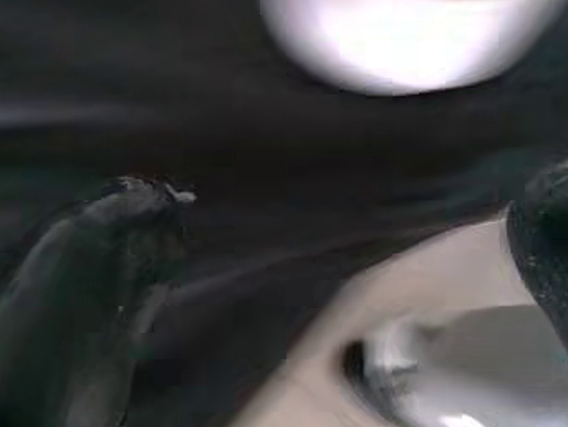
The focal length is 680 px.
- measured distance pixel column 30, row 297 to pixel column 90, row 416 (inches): 0.6
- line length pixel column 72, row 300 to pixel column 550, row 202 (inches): 2.4
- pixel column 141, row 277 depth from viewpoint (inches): 3.4
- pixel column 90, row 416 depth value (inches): 2.8
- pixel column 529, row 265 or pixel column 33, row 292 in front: pixel column 33, row 292
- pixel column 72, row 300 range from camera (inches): 2.8
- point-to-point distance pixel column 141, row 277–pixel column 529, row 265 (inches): 2.2
